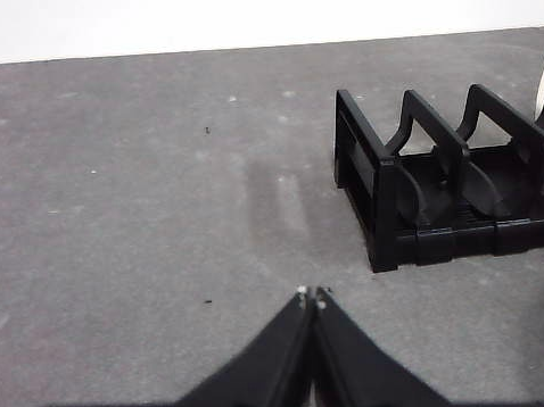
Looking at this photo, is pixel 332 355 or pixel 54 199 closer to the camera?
pixel 332 355

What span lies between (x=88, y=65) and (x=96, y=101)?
0.146 metres

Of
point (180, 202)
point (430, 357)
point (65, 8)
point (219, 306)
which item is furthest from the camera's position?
point (65, 8)

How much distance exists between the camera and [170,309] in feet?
0.999

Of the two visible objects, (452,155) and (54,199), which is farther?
(54,199)

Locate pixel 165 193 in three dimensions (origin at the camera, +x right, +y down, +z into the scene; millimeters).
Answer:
(-84, -8, 417)

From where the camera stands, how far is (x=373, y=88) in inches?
23.78

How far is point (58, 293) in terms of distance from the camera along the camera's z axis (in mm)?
322

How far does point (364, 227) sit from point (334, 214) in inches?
1.30

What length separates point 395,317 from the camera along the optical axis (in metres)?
0.289

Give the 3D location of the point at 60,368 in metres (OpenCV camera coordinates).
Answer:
(-0.107, 0.084, 0.274)

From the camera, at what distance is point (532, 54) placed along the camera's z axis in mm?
683

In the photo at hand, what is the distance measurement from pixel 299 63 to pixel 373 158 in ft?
1.410

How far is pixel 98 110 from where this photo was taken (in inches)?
22.56

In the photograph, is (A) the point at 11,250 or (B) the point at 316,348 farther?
(A) the point at 11,250

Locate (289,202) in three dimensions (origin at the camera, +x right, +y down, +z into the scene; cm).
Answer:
(1.4, 0.0, 39.7)

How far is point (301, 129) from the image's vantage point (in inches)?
20.18

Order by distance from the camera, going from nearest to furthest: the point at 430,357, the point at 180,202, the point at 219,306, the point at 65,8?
the point at 430,357 → the point at 219,306 → the point at 180,202 → the point at 65,8

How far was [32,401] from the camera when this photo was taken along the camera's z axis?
10.16 inches

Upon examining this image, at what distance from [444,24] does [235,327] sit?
2.236 ft

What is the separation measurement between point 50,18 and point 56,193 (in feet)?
1.346

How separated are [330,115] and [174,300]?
0.297m

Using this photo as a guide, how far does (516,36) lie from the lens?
2.484ft
